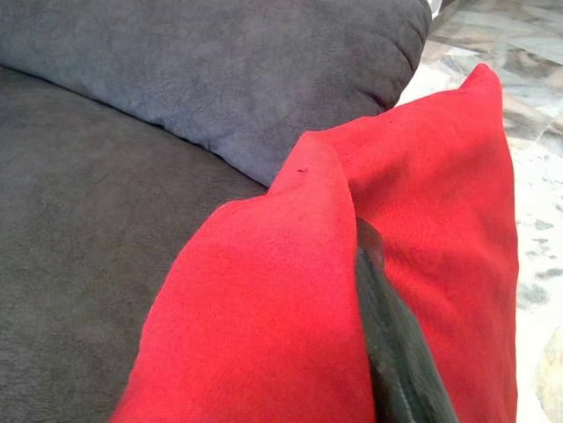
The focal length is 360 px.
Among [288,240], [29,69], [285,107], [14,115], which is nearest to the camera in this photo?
[288,240]

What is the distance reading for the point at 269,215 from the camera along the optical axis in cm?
7.0

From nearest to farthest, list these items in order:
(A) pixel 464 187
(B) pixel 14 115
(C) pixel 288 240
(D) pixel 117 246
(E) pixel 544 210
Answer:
1. (C) pixel 288 240
2. (A) pixel 464 187
3. (D) pixel 117 246
4. (B) pixel 14 115
5. (E) pixel 544 210

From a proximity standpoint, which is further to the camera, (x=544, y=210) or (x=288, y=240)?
(x=544, y=210)

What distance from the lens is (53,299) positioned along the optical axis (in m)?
0.219

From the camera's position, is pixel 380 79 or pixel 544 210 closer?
pixel 380 79

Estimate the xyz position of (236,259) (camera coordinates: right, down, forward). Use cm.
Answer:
(-0.8, 0.9, 6.3)

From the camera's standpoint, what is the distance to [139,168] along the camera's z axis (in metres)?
0.298

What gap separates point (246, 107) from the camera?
0.297 metres

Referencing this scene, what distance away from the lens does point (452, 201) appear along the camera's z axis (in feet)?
0.435

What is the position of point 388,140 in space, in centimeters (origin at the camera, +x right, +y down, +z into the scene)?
(3.4, -2.2, 11.7)

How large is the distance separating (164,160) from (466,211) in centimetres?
25.0

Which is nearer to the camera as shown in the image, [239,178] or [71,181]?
[71,181]

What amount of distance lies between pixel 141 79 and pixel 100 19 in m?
0.085

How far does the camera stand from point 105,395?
8.19 inches

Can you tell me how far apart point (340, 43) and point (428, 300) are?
0.789 ft

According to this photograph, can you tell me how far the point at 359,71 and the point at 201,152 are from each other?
0.155m

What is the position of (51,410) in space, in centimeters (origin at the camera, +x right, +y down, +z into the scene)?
(-12.7, 11.0, 19.5)

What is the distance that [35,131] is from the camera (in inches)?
12.32

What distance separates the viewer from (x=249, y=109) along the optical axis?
0.296m

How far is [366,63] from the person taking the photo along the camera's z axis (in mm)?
290

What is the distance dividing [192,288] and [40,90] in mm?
422

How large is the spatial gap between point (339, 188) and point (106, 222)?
0.230 metres
